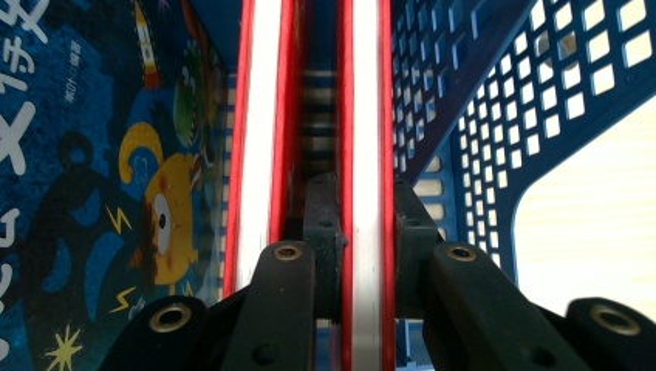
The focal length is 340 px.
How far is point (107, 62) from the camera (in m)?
0.138
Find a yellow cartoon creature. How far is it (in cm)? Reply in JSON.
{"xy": [164, 255], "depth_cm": 19.4}
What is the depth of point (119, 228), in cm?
14.9
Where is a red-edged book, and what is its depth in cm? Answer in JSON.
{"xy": [269, 70], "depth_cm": 9.0}
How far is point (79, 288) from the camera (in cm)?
12.4
